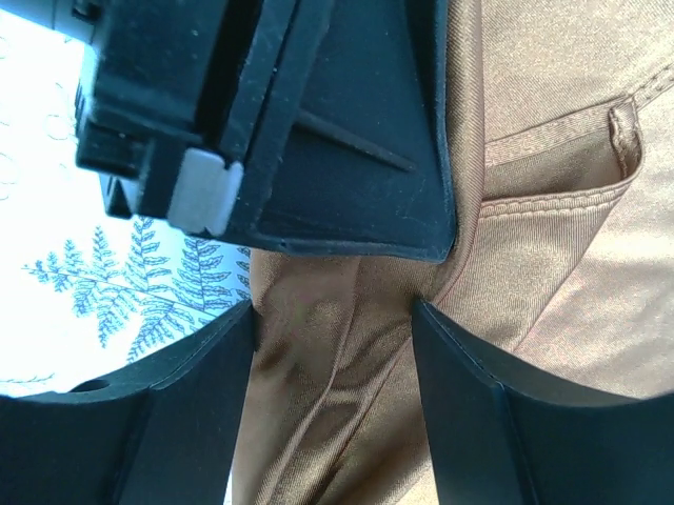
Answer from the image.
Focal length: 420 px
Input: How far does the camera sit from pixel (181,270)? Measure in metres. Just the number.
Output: 0.150
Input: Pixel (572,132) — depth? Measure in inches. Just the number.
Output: 5.5
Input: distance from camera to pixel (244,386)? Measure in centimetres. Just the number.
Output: 12.7
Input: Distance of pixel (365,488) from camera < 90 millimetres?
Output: nope
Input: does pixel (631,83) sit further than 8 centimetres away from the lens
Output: yep
